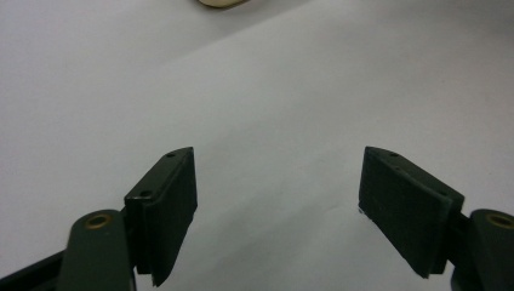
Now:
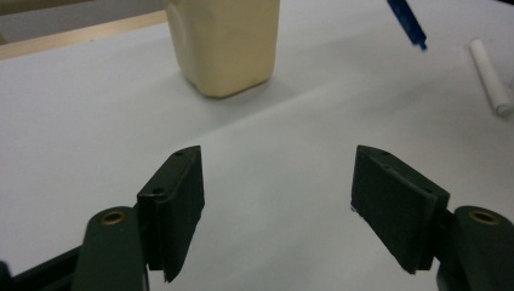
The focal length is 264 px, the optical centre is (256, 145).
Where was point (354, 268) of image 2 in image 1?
hidden
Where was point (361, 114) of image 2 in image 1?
[387, 16]
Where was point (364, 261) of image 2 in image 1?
hidden
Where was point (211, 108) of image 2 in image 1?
[213, 19]
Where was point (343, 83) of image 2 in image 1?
out of view
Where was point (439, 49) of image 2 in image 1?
out of view
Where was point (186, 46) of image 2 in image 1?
out of view
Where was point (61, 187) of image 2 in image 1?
[56, 104]
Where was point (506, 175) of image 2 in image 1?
out of view
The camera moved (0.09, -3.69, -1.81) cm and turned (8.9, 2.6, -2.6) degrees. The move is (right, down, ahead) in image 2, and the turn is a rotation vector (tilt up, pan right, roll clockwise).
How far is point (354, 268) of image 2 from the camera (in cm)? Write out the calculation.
In image 1: hidden, so can't triangulate
Depth by eye ≈ 15.5 cm
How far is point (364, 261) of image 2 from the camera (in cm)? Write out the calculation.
In image 1: hidden, so can't triangulate
Depth by eye ≈ 15.8 cm
